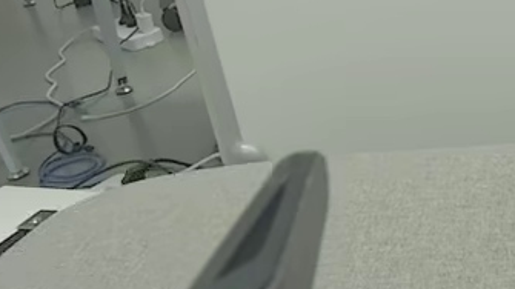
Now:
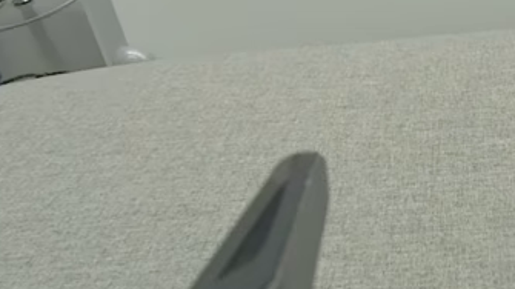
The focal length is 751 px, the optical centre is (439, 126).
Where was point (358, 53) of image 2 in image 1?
[467, 158]
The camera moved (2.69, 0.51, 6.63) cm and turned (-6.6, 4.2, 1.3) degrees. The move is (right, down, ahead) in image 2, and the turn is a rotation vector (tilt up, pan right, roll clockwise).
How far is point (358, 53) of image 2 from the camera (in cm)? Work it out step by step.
Match in image 1: (467, 158)
Lens distortion: small
With the camera's turn undone = (467, 158) rotated by (6.6, -4.2, -1.3) degrees = (412, 71)
Parallax in x = 412 - 358 = 54 px
Pixels from centre = 412 - 439 = -27 px
Depth = (focal length * move right - pixels from centre * move ahead) / parallax = (751 * 2.69 - (-27) * 6.63) / 54 = (2020.19 - (-179.01)) / 54 = 2199.2 / 54 = 40.7 cm
